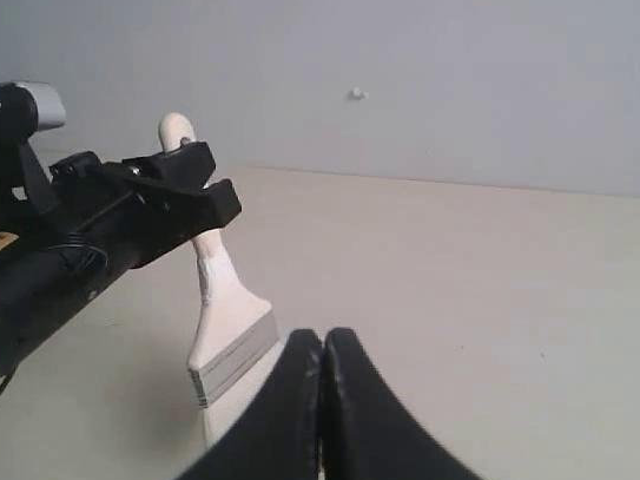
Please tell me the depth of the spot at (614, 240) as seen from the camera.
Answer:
0.585 metres
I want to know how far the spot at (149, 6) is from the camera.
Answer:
0.775 metres
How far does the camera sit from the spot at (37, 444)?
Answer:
0.523 metres
